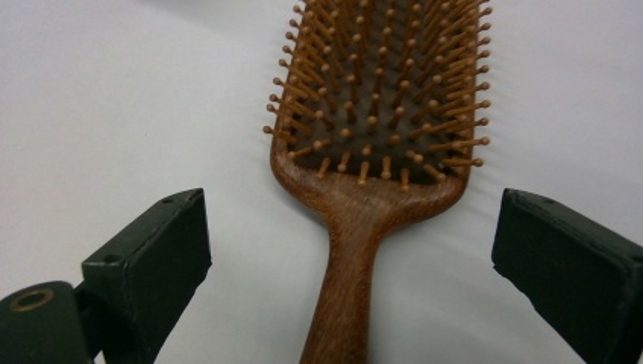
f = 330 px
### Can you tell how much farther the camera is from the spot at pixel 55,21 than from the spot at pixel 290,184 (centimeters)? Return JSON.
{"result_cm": 6.1}

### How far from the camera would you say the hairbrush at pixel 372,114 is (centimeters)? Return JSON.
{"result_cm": 13.3}

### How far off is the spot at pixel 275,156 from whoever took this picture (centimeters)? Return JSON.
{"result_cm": 13.9}

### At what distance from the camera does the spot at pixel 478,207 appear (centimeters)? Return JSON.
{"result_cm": 14.1}

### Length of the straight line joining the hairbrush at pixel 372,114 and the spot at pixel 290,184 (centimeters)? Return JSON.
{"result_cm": 4.4}

